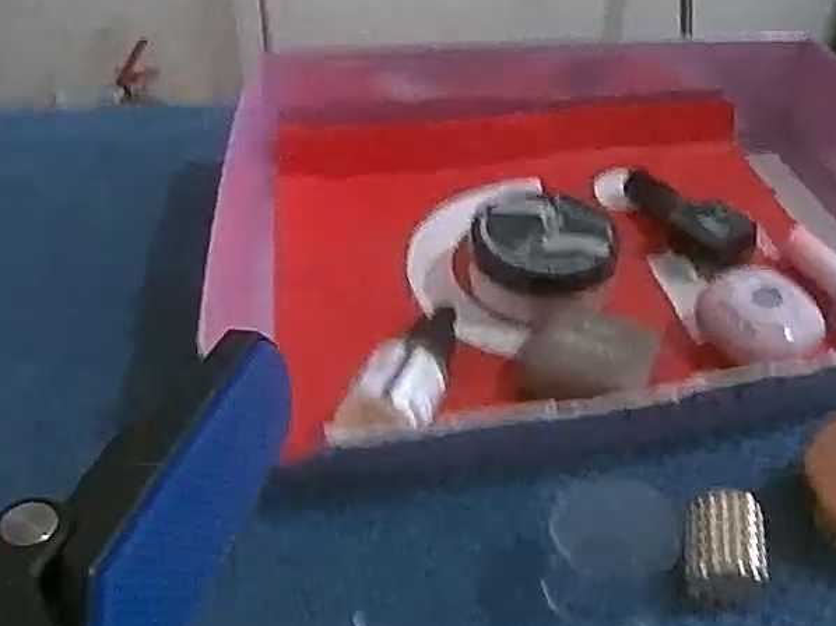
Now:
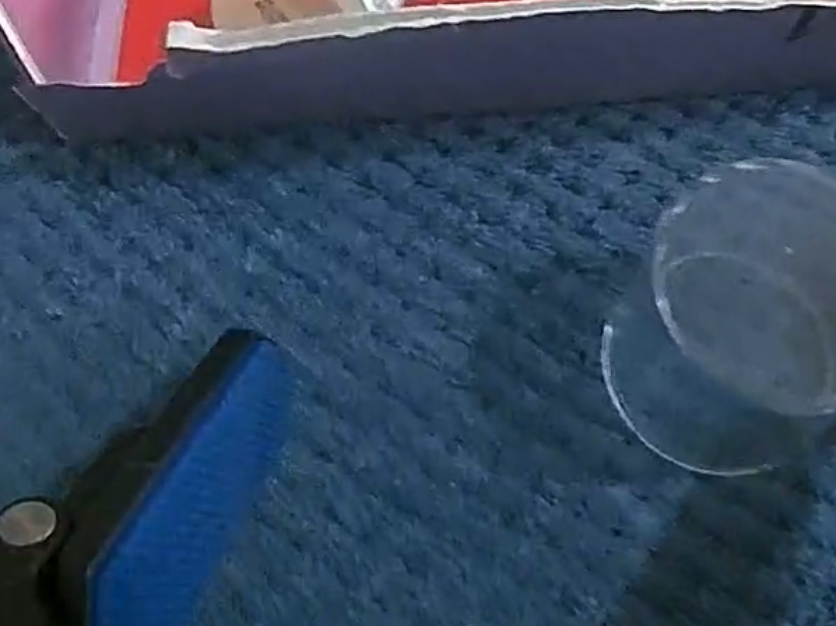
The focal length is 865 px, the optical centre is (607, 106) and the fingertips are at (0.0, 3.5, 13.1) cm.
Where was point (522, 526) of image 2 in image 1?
out of view
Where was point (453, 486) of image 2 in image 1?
out of view
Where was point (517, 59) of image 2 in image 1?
[487, 442]
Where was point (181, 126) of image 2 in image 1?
[324, 481]
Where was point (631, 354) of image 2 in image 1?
[557, 582]
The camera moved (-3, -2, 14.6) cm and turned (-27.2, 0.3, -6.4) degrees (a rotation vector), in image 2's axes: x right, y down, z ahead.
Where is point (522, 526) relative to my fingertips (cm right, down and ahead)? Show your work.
Match in image 1: out of view, so can't triangulate
Depth: about 11.4 cm
Right of the camera: about -1.2 cm
Down from the camera: about 6.1 cm
Offset = (right, down, depth) - fingertips = (-1.2, 6.1, 11.4) - (0.0, 3.5, 13.1) = (-1.2, 2.6, -1.7) cm
Between the fingers? no
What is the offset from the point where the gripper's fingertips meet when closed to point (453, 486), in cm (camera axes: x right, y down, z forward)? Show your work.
Match in image 1: out of view, so can't triangulate
Depth: about 11.6 cm
Right of the camera: about -2.2 cm
Down from the camera: about 5.5 cm
Offset = (right, down, depth) - fingertips = (-2.2, 5.5, 11.6) - (0.0, 3.5, 13.1) = (-2.2, 2.0, -1.5) cm
Between the fingers? maybe
